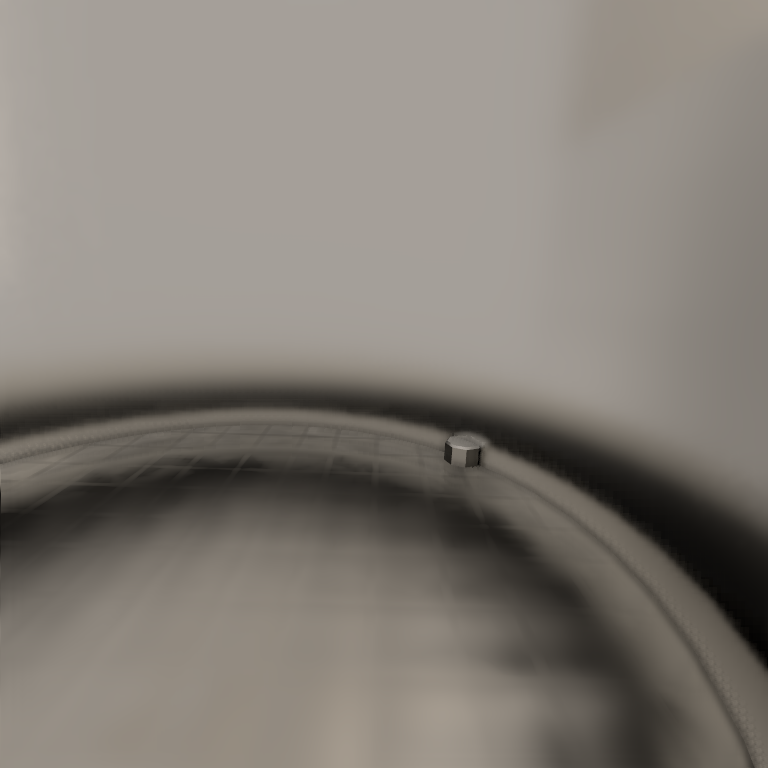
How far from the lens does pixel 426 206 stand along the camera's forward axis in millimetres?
419

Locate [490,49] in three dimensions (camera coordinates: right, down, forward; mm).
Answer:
(89, -278, 361)

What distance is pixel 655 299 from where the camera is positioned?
0.847 feet

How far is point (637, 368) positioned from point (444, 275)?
203 mm

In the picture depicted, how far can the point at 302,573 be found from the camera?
26.1cm

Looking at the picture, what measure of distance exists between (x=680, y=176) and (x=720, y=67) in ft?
0.162

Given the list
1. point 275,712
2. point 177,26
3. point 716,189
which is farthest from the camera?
point 177,26

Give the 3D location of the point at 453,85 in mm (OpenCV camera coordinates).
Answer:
(62, -266, 386)

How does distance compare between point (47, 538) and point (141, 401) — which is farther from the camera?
point (141, 401)

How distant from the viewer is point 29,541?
0.921 feet

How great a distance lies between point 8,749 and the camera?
0.526 ft

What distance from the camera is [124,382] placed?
450 millimetres

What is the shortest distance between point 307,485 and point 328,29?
43.2 centimetres

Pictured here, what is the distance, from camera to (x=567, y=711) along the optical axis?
183 millimetres

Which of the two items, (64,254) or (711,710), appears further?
(64,254)

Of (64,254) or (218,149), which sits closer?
(64,254)

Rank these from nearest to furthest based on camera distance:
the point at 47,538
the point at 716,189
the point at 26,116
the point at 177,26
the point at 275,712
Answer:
the point at 275,712 < the point at 716,189 < the point at 47,538 < the point at 26,116 < the point at 177,26

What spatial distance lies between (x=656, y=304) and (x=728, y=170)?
0.073 metres

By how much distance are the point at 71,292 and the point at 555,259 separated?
0.431 m

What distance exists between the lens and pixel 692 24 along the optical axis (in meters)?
0.233

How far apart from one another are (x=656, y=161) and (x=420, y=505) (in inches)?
10.92

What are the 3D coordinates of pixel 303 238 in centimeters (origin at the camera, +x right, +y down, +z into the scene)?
(-8.6, -15.6, 46.5)

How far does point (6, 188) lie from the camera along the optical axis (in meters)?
0.361
